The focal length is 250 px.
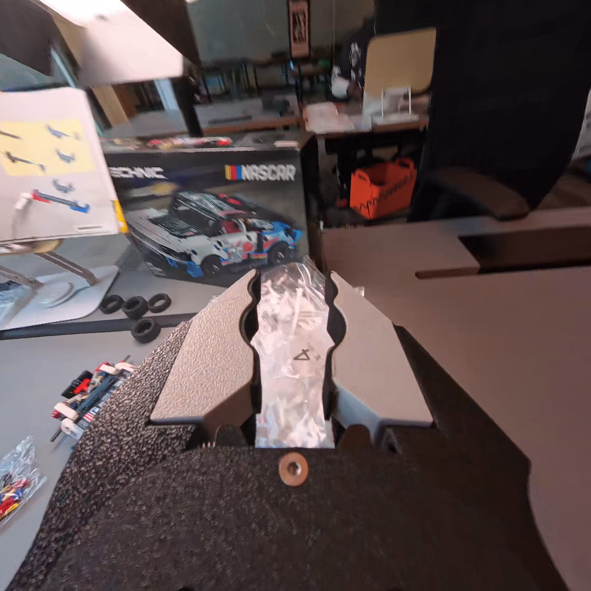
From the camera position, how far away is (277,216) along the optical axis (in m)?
0.35

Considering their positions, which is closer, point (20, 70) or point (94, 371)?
point (94, 371)

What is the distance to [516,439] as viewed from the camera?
0.26 m

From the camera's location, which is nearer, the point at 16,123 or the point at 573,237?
the point at 16,123

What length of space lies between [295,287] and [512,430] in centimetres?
28.4

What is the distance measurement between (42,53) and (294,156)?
1.184ft

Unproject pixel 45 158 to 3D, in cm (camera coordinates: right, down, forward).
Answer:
(-36.5, -20.0, 36.2)

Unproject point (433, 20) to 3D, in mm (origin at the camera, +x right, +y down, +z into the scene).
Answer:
(635, -1263, 1137)

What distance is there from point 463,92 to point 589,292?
1.910 feet

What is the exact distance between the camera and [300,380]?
0.25 m

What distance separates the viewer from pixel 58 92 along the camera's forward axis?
0.34 m

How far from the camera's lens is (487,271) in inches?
17.32

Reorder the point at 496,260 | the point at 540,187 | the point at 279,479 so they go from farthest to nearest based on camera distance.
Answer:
the point at 540,187 → the point at 496,260 → the point at 279,479

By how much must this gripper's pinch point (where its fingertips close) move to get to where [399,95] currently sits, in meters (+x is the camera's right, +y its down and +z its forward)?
(0.583, -1.104, 1.234)

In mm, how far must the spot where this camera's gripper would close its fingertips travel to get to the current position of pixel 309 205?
218

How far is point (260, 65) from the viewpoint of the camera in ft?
10.64

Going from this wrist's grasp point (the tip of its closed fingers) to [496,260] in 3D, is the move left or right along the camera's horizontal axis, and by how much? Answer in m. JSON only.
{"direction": "right", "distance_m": 0.359}

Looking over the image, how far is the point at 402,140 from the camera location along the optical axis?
5.084ft

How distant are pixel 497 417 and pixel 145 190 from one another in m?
0.56

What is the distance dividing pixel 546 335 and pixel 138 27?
0.64m

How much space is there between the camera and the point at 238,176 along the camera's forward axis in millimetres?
322

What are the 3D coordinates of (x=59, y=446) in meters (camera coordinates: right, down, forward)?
(-0.317, 0.203, 0.333)

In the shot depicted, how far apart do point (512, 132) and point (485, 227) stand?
40.5 cm

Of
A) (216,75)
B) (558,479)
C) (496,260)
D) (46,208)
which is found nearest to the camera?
(558,479)

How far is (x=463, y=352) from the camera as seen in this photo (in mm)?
336

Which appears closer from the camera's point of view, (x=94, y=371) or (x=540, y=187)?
(x=94, y=371)

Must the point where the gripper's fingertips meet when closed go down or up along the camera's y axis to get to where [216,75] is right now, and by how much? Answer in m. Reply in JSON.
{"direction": "up", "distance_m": 2.881}
